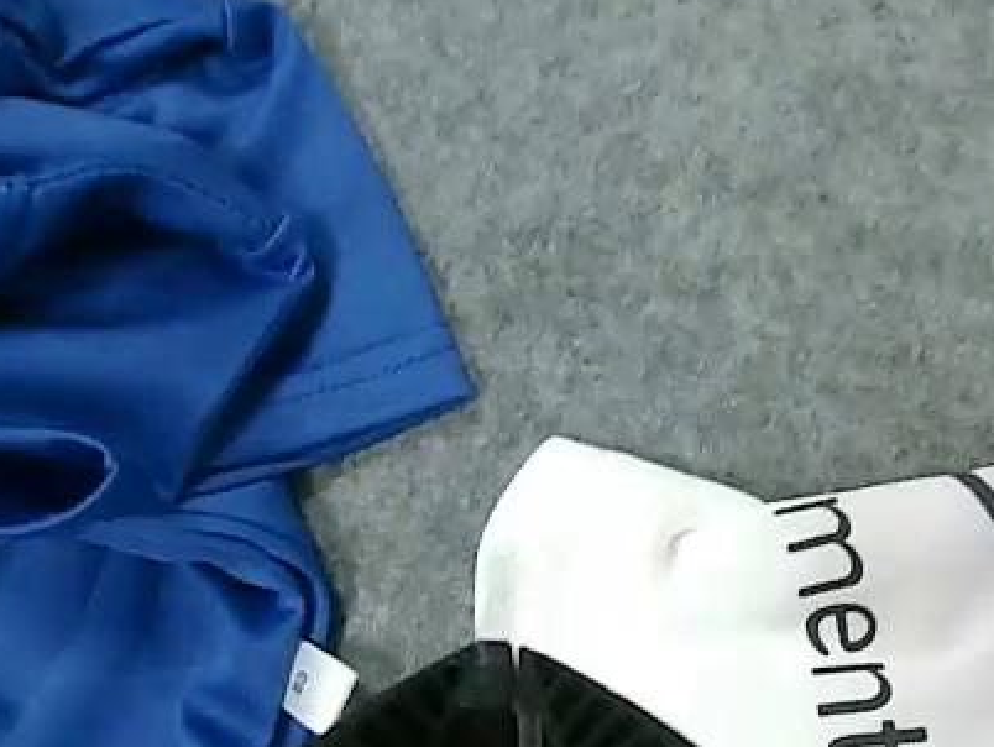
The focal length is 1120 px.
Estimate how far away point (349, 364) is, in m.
0.23
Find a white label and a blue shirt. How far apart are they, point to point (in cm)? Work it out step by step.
White label: pixel (317, 678), depth ≈ 21.7 cm
Blue shirt: pixel (119, 293), depth ≈ 21.6 cm
Gap across the image ≈ 8.3 cm
Depth gap = 21.7 - 21.6 = 0.1 cm
Distance = √(gap across the image² + depth gap²) = √(8.3² + 0.1²) = 8.3 cm
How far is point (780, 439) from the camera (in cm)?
22.6
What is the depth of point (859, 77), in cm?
23.2
